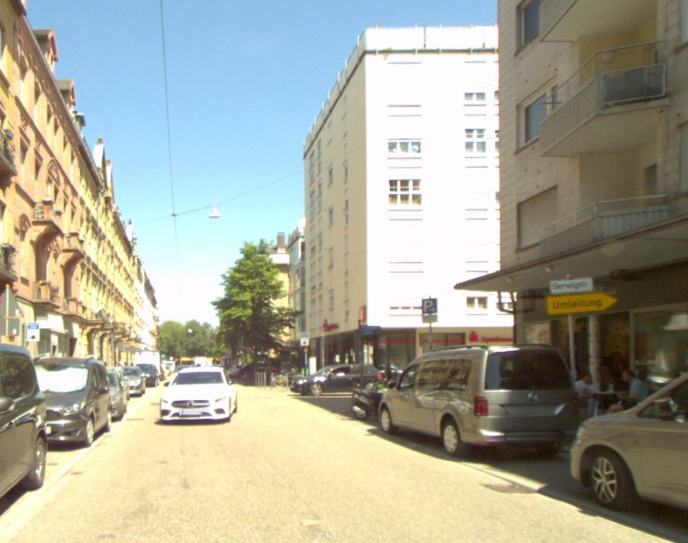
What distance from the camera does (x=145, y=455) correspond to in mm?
9325

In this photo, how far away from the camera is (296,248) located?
6556 cm

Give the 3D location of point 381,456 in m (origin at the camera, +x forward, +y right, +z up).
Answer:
(10.56, 0.62, -3.37)

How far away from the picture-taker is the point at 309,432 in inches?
538

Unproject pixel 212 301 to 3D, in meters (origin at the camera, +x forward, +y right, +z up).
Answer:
(52.16, -12.47, -2.57)

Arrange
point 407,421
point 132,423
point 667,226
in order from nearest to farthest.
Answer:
point 407,421 → point 667,226 → point 132,423

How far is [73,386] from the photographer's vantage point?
9.42m

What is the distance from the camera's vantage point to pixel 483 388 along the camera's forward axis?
30.4 feet

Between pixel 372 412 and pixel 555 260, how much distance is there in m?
5.24

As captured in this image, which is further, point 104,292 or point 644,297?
point 104,292

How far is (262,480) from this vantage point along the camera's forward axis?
7541 mm

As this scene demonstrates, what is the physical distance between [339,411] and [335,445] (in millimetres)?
7588

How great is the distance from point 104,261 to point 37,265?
2195 cm

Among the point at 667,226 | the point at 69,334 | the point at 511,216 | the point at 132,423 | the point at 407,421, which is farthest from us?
the point at 69,334

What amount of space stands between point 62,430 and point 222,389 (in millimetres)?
6756

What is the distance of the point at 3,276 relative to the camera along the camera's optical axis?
50.4 ft

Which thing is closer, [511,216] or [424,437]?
[424,437]

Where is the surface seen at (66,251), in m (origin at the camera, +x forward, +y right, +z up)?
(27.79, -14.64, 1.37)

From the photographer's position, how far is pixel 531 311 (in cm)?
1814

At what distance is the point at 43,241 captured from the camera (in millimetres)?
23628

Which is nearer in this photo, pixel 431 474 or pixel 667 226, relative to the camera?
pixel 431 474

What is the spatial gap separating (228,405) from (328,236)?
88.3 feet

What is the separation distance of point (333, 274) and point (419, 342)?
7809mm
